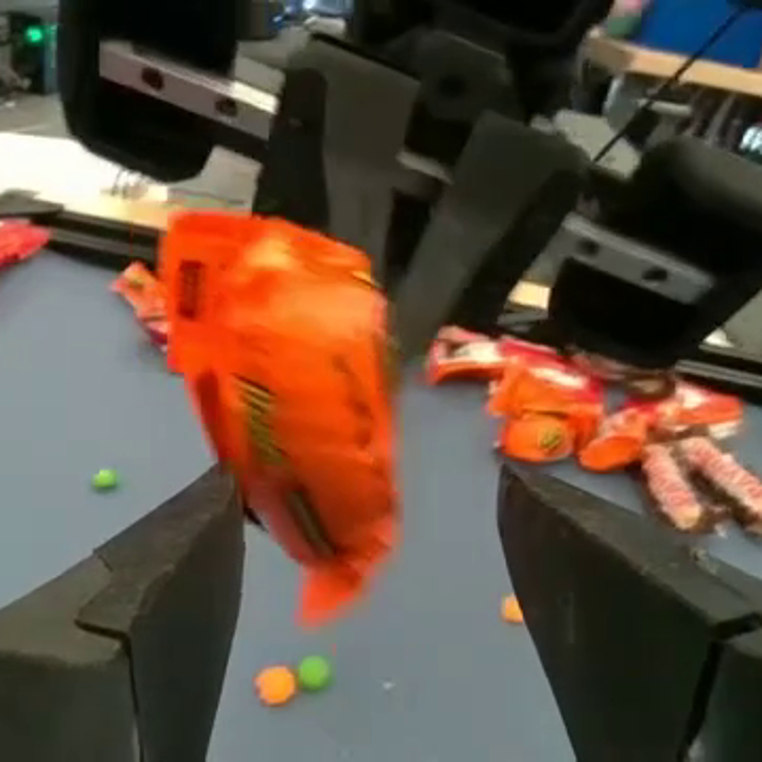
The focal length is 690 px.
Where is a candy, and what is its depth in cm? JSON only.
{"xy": [282, 413], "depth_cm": 9.9}
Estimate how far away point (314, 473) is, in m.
0.101
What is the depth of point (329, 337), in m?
0.099
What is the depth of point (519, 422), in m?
0.460
